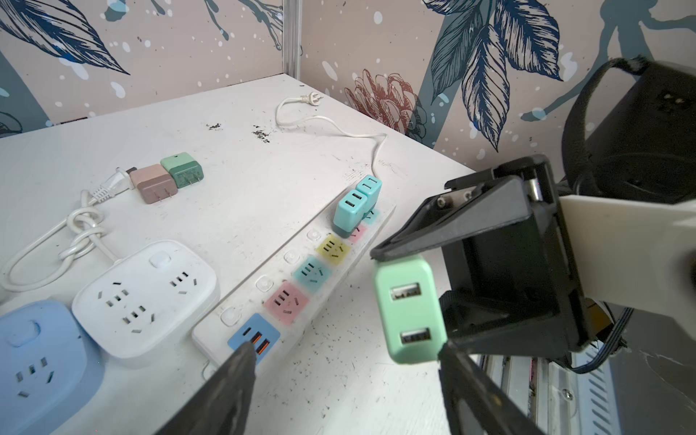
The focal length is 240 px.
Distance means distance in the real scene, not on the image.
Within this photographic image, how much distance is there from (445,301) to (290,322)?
149 millimetres

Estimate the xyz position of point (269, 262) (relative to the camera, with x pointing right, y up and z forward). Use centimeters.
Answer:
(-8.8, -5.3, 27.9)

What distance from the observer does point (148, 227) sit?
1.028ft

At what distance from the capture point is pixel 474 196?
129 millimetres

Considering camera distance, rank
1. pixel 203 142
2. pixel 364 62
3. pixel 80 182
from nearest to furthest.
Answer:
pixel 80 182 → pixel 203 142 → pixel 364 62

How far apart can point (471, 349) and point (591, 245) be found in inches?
3.10

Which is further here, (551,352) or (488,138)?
(488,138)

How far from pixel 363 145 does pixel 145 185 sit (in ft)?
1.301

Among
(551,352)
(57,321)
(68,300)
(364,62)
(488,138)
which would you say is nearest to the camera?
(551,352)

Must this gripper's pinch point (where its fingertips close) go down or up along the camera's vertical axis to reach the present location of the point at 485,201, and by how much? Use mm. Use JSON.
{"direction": "up", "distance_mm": 56}

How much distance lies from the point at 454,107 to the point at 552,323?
1.867 feet

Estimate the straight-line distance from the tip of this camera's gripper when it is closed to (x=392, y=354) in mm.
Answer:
23

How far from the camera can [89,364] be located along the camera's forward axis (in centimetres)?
19.4

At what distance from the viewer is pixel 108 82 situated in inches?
18.28

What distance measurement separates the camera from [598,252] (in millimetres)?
120

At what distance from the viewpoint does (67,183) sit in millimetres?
336

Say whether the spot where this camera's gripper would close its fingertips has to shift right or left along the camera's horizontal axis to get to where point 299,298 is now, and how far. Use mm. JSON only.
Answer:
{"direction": "left", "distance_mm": 48}

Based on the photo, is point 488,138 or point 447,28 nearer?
point 447,28

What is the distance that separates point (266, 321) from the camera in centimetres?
23.6

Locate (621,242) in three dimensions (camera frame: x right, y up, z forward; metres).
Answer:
(0.126, -0.013, 0.112)

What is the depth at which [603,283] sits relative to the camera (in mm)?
120

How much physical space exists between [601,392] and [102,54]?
880 millimetres

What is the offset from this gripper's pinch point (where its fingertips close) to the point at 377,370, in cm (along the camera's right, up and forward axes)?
(3.3, -10.2, 15.9)

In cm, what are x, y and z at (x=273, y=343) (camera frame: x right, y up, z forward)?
(-6.7, -11.3, 22.4)

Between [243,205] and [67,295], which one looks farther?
[243,205]

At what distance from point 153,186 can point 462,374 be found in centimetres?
39.9

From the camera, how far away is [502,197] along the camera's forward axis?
120 millimetres
